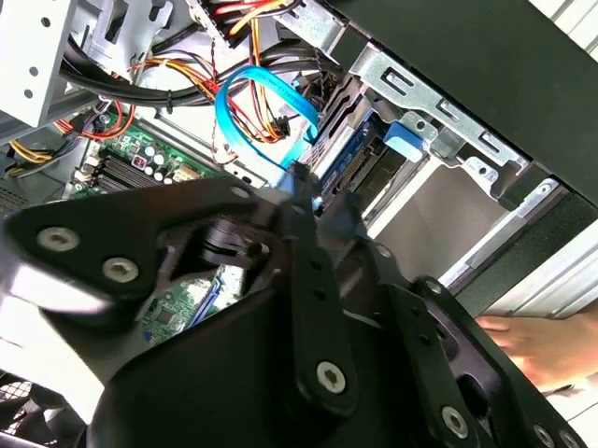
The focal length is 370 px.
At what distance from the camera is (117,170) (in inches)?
12.52

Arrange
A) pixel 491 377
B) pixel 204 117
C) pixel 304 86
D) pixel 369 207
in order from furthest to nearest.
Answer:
pixel 204 117, pixel 304 86, pixel 369 207, pixel 491 377

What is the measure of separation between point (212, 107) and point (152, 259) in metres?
0.255

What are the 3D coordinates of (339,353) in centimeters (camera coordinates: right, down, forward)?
(0.8, 2.5, 7.0)

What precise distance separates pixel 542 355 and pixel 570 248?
0.371ft

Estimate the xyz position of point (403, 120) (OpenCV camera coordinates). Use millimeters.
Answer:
(44, -42, 153)

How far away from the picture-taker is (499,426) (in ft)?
0.266

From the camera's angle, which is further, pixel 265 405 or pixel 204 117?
pixel 204 117

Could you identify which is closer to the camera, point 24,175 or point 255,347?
point 255,347

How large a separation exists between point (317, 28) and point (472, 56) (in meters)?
0.055

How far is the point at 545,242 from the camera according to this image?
160mm

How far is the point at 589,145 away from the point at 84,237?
0.170m

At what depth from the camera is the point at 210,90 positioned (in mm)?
231

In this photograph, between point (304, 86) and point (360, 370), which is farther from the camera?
point (304, 86)

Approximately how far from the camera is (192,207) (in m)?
0.095

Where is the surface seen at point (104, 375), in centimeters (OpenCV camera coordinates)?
(-3.2, 2.6, 6.1)

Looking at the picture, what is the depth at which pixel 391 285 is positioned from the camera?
0.101 meters

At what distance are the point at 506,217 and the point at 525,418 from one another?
107 millimetres

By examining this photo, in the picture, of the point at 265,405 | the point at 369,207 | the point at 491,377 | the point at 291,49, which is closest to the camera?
the point at 265,405

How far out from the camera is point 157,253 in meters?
0.078

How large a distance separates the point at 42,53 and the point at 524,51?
0.581ft

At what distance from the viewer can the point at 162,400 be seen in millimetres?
56

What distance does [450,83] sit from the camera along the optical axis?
131 mm
